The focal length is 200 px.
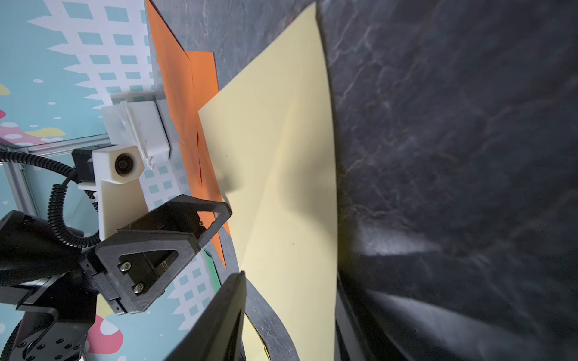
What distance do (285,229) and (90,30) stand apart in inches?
20.01

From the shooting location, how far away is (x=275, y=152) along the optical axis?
0.366 feet

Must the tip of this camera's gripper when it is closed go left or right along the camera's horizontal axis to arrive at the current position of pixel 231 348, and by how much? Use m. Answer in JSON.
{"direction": "left", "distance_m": 0.021}

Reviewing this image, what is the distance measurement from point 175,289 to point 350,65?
975 mm

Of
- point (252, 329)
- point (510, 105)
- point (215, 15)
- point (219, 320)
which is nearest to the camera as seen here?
point (510, 105)

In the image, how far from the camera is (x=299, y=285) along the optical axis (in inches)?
5.16

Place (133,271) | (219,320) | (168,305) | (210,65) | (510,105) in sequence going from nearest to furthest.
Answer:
(510,105), (219,320), (210,65), (133,271), (168,305)

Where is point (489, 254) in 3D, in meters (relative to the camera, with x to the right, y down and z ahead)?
(0.047, 0.017, 0.046)

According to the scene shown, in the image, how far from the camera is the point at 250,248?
199 mm

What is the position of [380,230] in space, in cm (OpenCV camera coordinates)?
(3.3, 1.8, 6.9)

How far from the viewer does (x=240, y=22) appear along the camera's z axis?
105 millimetres

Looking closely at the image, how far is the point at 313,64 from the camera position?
73 millimetres

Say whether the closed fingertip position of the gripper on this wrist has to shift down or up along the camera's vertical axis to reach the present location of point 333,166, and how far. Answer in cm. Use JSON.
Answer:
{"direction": "up", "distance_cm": 5.4}

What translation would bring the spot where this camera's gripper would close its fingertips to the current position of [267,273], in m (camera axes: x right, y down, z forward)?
(-0.015, 0.030, 0.083)

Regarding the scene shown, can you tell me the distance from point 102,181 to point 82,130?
69.6 cm

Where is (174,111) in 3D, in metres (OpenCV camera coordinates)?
(-0.195, -0.105, 0.358)

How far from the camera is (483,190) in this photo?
4.4 cm

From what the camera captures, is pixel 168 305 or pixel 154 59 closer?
pixel 154 59

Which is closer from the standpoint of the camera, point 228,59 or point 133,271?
point 228,59

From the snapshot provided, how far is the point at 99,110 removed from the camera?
597 mm

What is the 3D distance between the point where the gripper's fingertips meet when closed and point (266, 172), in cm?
6.2

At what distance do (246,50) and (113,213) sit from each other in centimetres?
19.0

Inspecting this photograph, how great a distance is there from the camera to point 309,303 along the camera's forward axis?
0.12 metres

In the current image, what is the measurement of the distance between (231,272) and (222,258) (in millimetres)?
60

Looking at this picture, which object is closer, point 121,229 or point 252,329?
point 121,229

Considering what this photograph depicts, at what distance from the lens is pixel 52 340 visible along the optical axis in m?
0.22

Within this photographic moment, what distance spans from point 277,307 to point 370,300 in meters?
0.12
